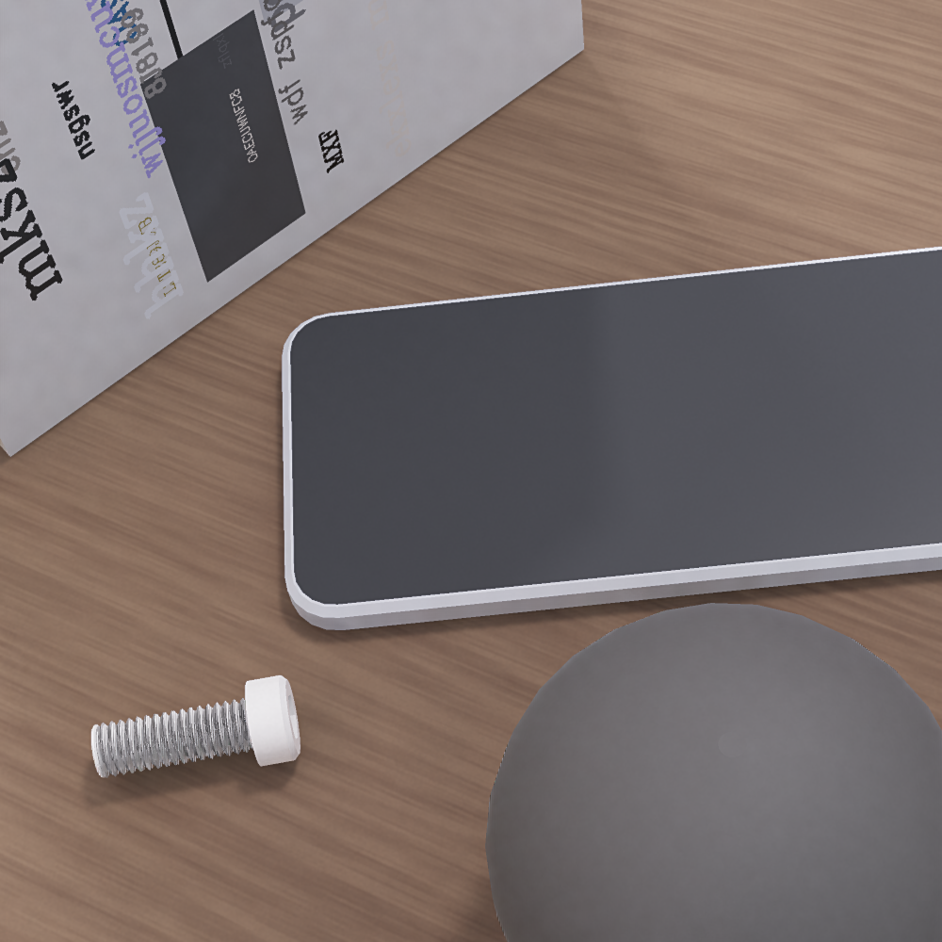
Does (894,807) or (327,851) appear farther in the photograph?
(327,851)

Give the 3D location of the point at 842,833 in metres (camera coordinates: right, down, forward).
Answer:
(0.050, 0.049, 0.259)

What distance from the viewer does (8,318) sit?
1.193 ft

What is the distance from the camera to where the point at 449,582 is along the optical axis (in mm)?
356

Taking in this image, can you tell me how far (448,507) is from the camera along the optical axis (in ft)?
1.20

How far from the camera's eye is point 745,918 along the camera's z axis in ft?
0.84

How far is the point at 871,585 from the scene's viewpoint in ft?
1.17

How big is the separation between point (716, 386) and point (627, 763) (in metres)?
0.12

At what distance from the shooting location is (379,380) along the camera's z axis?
15.06 inches

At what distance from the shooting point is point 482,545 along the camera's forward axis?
0.36m

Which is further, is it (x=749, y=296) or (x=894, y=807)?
(x=749, y=296)

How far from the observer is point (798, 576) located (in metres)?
0.35

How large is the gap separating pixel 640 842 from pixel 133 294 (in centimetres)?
17.5

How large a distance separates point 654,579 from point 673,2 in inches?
6.17

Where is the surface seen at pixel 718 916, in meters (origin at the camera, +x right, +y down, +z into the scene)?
(0.033, 0.060, 0.258)

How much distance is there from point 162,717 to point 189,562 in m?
0.04

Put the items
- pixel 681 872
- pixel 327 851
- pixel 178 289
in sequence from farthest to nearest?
pixel 178 289
pixel 327 851
pixel 681 872
